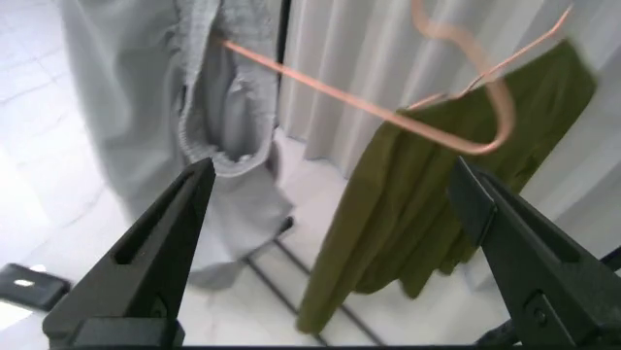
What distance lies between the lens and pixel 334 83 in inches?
55.97

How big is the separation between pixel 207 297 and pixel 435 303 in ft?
2.854

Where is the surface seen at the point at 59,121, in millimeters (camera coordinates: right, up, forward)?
(-1260, 273, 1586)

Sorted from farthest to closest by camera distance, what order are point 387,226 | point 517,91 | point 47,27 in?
point 47,27 > point 387,226 > point 517,91

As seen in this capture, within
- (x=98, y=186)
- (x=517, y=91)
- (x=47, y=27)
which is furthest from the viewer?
(x=47, y=27)

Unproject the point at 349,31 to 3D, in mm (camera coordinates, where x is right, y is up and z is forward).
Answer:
(174, 576, 1261)

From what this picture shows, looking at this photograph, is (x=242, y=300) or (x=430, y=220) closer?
(x=430, y=220)

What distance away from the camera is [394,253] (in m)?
0.685

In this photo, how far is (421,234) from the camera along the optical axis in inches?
25.06

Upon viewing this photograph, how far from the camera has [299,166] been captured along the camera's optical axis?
168.6 cm

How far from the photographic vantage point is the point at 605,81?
2.634 feet

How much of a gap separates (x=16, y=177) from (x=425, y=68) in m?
1.686

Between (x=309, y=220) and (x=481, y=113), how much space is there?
105.8 cm

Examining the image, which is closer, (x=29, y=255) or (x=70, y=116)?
(x=29, y=255)

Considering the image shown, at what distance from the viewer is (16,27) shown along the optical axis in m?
2.130

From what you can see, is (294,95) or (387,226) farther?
(294,95)

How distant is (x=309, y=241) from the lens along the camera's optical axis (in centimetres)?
136.1

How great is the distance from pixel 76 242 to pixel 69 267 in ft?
0.351

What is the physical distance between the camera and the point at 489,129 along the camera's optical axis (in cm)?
47.8

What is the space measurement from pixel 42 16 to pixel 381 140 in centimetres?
302.2

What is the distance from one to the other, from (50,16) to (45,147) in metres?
1.575

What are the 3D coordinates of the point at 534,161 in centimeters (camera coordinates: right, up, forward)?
(40.9, 2.3, 55.6)

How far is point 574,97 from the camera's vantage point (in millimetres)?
488
